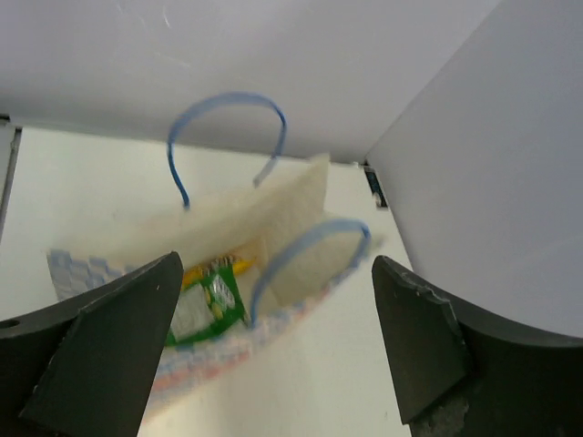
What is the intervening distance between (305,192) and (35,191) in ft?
1.327

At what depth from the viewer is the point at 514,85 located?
1.866 feet

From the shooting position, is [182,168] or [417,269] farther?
[417,269]

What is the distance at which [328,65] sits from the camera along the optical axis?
0.624m

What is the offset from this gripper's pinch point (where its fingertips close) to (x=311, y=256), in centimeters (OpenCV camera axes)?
(3.0, 2.3, 28.6)

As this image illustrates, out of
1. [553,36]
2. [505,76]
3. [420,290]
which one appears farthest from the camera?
[505,76]

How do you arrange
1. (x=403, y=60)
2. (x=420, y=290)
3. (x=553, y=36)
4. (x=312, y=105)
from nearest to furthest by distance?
(x=420, y=290), (x=553, y=36), (x=403, y=60), (x=312, y=105)

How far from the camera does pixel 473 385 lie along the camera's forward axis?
0.228 ft

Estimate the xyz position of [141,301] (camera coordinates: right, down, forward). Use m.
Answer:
(-0.047, 0.024, 0.110)

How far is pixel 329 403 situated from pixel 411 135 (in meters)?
0.552

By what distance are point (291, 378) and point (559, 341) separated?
20.36 inches

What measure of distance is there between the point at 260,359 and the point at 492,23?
66.9 cm

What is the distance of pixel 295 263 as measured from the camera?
1.540ft

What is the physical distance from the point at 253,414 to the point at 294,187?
1.041 ft

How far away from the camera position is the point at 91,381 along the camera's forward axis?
8.3 cm

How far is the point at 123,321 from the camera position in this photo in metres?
0.098

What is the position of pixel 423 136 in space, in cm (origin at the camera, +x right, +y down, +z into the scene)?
(27.0, -18.1, 73.2)

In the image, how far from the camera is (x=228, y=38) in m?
0.543

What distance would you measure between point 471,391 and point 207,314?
44.2cm

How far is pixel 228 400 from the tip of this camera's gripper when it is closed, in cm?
40.8

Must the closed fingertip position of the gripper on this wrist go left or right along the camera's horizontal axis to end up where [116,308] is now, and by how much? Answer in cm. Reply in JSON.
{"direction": "left", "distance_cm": 4.0}

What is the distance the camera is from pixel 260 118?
2.318ft

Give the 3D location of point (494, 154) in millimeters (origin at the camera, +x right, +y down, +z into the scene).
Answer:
(343, -118, 600)

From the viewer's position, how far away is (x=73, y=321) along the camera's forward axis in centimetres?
7.8

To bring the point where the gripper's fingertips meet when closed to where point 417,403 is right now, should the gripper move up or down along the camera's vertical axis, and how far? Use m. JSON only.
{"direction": "down", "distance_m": 0.034}

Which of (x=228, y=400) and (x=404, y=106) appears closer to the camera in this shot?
(x=228, y=400)
